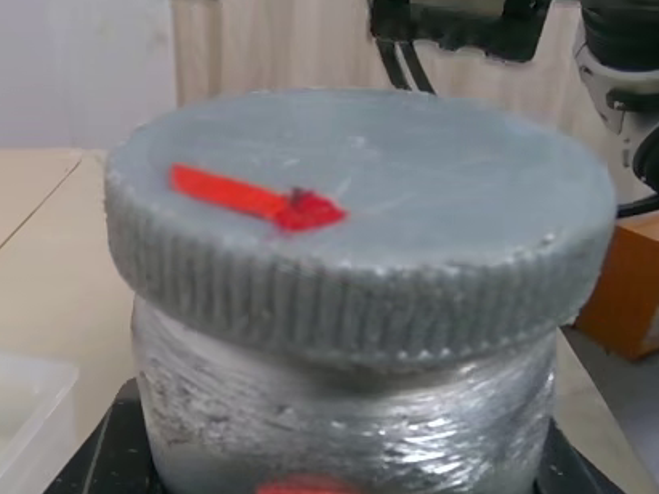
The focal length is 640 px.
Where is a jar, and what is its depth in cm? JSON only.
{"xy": [374, 413], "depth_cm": 5.4}
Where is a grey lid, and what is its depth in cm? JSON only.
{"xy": [350, 289], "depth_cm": 5.0}
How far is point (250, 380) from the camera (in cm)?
5.5
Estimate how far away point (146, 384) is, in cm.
6.5
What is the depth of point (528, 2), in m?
0.108
